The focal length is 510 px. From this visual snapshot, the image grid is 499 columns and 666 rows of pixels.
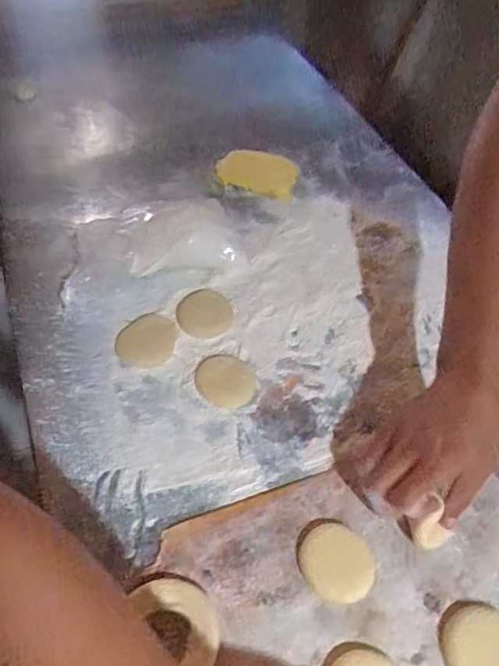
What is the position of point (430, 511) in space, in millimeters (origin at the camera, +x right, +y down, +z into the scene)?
(157, 154, 438)

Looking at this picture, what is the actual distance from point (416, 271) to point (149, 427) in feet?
1.324

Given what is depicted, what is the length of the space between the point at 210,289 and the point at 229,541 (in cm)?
29.2

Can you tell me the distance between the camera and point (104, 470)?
477mm

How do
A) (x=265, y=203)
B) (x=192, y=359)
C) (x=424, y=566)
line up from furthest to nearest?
1. (x=265, y=203)
2. (x=192, y=359)
3. (x=424, y=566)

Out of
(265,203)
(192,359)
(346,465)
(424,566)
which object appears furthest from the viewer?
(265,203)

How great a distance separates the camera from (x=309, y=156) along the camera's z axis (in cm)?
79.4

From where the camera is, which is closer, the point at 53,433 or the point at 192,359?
the point at 53,433

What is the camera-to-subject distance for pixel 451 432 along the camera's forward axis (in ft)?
1.385

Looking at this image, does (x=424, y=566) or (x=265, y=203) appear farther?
(x=265, y=203)

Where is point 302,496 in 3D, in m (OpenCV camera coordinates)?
(0.050, 0.154, 0.476)

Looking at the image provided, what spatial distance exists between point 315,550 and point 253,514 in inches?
2.45

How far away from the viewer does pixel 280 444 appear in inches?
20.17

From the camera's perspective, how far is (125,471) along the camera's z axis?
1.568ft

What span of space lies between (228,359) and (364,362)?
0.157 meters

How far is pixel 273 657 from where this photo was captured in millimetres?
393

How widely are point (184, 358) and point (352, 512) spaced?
0.773 feet

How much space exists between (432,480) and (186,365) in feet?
0.895

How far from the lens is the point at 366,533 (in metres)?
0.458

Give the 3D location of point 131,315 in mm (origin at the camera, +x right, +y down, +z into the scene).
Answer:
(-136, -20, 581)

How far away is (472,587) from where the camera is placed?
439mm

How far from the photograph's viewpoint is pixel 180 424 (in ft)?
1.682

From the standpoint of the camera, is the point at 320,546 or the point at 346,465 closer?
the point at 320,546
